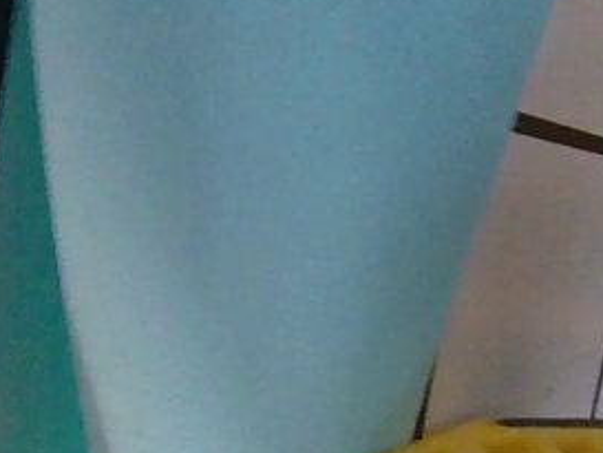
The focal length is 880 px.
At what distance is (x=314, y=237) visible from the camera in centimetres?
12.7

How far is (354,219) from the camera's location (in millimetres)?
135

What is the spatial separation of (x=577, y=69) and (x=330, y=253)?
0.089m

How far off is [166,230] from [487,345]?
10.0 centimetres

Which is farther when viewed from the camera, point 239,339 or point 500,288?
point 500,288

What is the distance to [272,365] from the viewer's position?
4.88 inches

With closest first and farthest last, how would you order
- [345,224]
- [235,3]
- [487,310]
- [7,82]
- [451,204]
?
[7,82] < [235,3] < [345,224] < [451,204] < [487,310]

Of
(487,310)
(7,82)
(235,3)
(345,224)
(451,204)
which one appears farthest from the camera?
(487,310)

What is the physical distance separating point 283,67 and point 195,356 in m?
0.039

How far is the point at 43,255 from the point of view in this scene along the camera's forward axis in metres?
0.088

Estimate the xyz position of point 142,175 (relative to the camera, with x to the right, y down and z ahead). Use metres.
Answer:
(-0.018, -0.006, 0.097)

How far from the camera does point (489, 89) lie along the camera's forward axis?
163mm

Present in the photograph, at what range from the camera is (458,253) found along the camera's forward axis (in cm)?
16.5

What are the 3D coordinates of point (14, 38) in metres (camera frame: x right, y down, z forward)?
(-0.028, -0.018, 0.083)

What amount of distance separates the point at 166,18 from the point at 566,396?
0.547 ft

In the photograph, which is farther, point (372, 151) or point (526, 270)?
point (526, 270)

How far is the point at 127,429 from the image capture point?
0.332 feet

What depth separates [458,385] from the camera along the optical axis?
177mm

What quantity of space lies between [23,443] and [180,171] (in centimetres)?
3.6

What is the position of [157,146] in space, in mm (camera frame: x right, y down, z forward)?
(-16, -9, 99)

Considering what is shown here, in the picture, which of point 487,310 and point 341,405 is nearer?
point 341,405

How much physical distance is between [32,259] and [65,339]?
0.010m

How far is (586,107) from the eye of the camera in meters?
0.202
